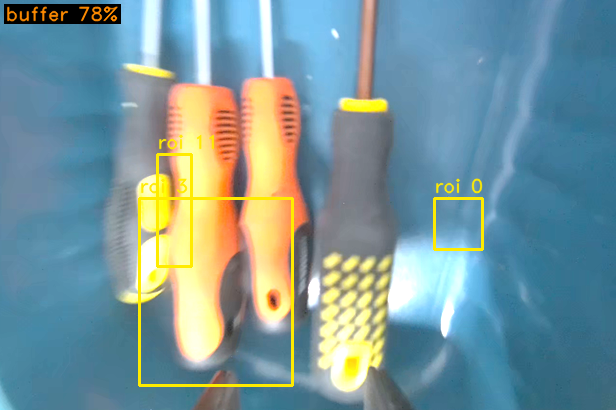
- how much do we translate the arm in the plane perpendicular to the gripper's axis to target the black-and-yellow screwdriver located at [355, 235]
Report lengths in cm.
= right by 1.6 / up by 3.0
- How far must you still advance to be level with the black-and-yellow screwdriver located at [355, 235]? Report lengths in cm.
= 2.5
